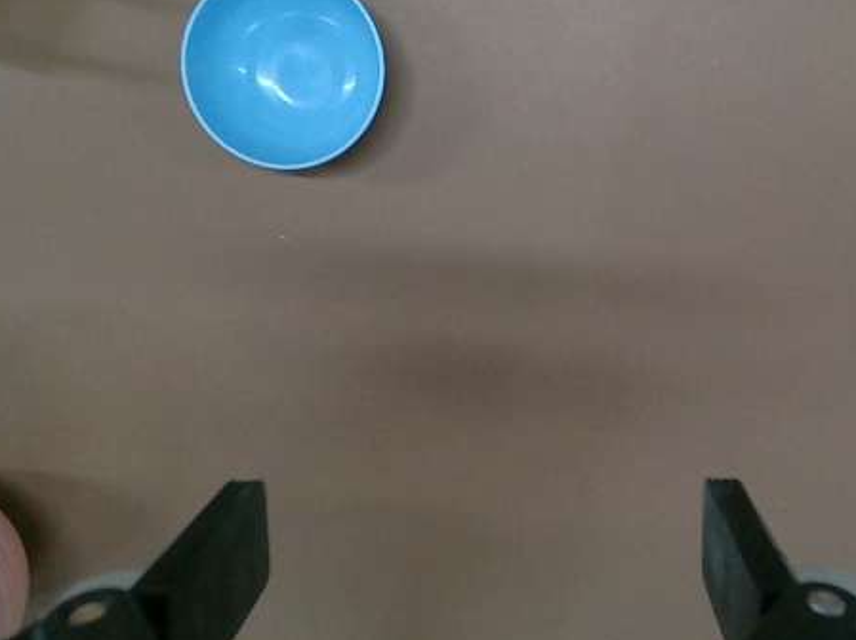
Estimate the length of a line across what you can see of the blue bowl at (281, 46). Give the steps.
Physical size ≈ 13.2 cm
Edge pixels: (182, 65), (384, 65)
Apparent size = 384 - 182 = 202 px
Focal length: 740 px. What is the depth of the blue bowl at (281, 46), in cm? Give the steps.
Distance from the camera = focal length · physical size / apparent size = 740 · 13.2 / 202 = 48.4 cm
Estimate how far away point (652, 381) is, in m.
0.568
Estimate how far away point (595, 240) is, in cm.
55.4
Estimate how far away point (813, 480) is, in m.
0.579
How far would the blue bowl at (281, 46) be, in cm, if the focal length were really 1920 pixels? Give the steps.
Distance from the camera = focal length · physical size / apparent size = 1920 · 13.2 / 202 = 125.5 cm
